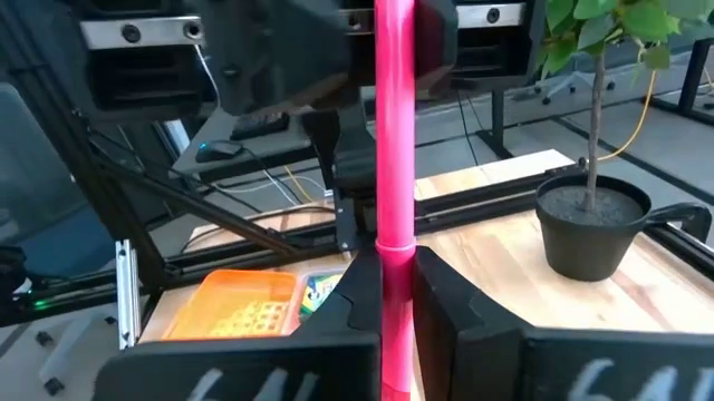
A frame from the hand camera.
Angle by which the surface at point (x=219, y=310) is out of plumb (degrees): 84°
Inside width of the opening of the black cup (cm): 11.8 cm
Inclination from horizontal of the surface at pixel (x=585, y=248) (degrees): 78°
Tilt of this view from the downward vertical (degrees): 59°
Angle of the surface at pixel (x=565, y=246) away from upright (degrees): 12°
